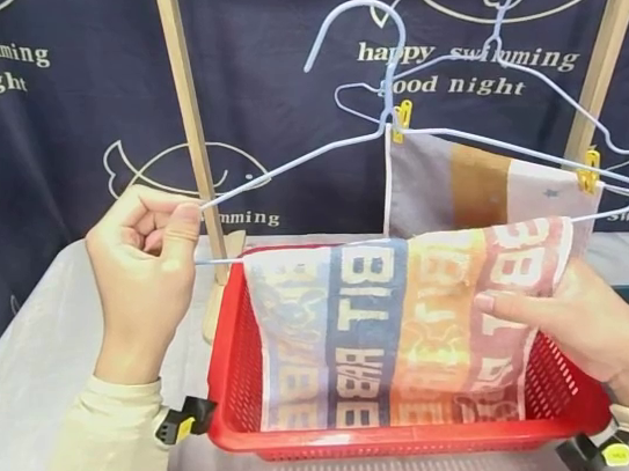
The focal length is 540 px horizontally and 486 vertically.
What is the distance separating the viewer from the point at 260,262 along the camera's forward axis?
0.426m

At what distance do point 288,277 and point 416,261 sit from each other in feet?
0.330

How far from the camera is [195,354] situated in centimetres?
67.0

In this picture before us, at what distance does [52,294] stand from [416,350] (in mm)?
517

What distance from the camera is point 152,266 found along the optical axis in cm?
36.7

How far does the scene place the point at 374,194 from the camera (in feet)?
2.577

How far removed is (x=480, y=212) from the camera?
638 millimetres

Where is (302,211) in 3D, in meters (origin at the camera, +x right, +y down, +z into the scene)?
(-0.017, -0.041, 0.812)

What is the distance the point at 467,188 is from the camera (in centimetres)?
62.5

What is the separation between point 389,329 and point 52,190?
0.581m

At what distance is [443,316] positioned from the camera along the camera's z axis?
46.0cm

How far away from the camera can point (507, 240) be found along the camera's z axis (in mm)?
419

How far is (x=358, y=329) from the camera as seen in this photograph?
46.8cm

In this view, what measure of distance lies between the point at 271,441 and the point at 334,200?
0.408 m

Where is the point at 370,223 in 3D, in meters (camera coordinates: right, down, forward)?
(0.086, -0.021, 0.835)

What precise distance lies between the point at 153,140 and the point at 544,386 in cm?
57.0

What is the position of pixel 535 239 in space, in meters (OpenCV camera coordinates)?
(0.172, 0.003, 0.420)

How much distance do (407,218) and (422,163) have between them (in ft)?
0.290
